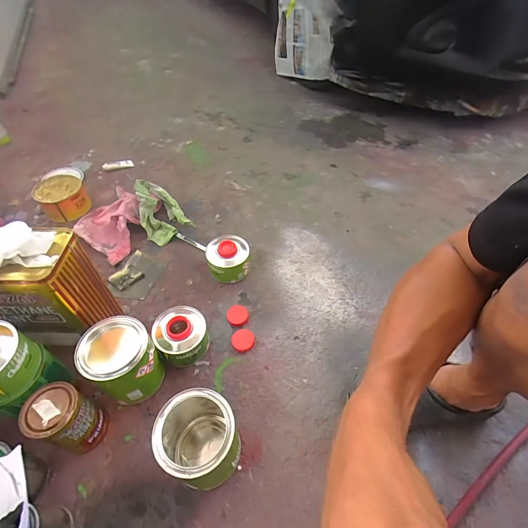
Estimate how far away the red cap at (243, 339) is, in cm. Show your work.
Endpoints: (243, 328), (243, 352)
True size ≈ 5.0 cm
Size in pixels = 352 − 328 = 24 px
Focal length ≈ 310 px
Distance from the camera = focal length × true size ÷ size in pixels = 310 × 5.0 ÷ 24 = 64.6 cm
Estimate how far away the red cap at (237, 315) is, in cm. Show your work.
Endpoints: (226, 315), (249, 315)
True size ≈ 5.0 cm
Size in pixels = 249 − 226 = 23 px
Distance from the camera = focal length × true size ÷ size in pixels = 310 × 5.0 ÷ 23 = 67.4 cm
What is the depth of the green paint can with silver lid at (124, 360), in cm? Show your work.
Endpoints: (98, 322), (139, 402)
True size ≈ 15.7 cm
Size in pixels = √((139 − 98)² + (402 − 322)²) = 90 px
Distance from the camera = focal length × true size ÷ size in pixels = 310 × 15.7 ÷ 90 = 54.1 cm
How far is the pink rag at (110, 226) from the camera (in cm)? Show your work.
Endpoints: (136, 195), (90, 246)
True size ≈ 18.9 cm
Size in pixels = √((136 − 90)² + (246 − 195)²) = 69 px
Distance from the camera = focal length × true size ÷ size in pixels = 310 × 18.9 ÷ 69 = 84.9 cm
